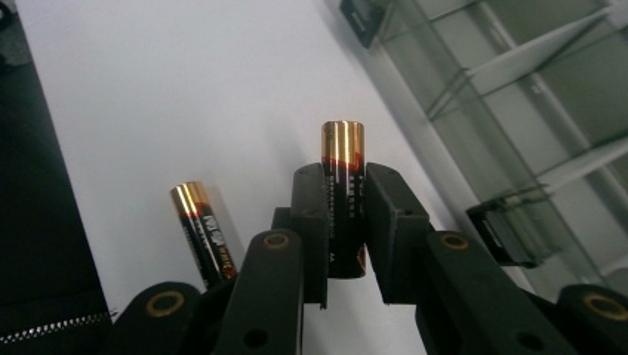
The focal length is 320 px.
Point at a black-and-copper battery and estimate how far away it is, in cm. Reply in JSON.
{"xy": [202, 230], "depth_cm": 13.2}
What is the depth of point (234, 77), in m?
0.164
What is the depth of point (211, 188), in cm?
15.1
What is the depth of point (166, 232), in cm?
14.6
